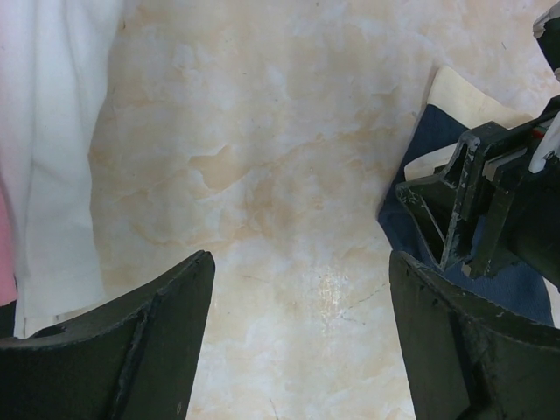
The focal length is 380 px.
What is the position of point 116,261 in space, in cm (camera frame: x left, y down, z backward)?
(10.8, 3.4, -25.6)

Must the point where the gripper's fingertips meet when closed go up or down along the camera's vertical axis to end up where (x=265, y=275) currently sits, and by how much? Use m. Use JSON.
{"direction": "down", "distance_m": 0.029}

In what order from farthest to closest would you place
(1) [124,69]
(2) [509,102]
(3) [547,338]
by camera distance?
(2) [509,102] > (1) [124,69] > (3) [547,338]

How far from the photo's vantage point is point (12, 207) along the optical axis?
148 mm

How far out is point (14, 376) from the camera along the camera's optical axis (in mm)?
52

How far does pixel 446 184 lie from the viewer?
21.7 centimetres

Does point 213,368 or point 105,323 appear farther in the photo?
point 213,368

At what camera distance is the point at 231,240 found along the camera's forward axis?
0.275 m

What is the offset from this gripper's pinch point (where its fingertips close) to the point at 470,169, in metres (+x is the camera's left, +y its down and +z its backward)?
(-0.089, -0.040, -0.037)

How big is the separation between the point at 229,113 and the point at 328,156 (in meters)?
0.081

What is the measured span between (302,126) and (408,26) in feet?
0.412

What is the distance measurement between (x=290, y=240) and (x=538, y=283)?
0.237 m

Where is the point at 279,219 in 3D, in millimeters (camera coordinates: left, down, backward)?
(0, 7, -284)

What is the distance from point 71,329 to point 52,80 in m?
0.117

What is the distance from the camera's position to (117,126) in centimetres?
25.2

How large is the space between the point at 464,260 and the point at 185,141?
7.94 inches

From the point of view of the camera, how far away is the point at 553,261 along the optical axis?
0.577ft

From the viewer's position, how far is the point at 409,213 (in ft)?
0.926

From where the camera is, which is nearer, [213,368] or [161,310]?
[161,310]

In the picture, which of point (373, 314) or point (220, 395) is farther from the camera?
point (373, 314)

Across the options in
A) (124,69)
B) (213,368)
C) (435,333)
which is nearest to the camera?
(435,333)

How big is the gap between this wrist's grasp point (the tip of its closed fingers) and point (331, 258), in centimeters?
15.2

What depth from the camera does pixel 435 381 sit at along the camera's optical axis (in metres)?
0.094

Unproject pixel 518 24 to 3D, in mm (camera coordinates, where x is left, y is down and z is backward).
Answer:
(-219, -170, -333)

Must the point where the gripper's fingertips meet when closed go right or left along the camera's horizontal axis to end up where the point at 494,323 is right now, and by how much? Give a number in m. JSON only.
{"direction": "right", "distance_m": 0.037}

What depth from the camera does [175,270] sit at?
117 mm

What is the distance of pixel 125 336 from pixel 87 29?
0.138 meters
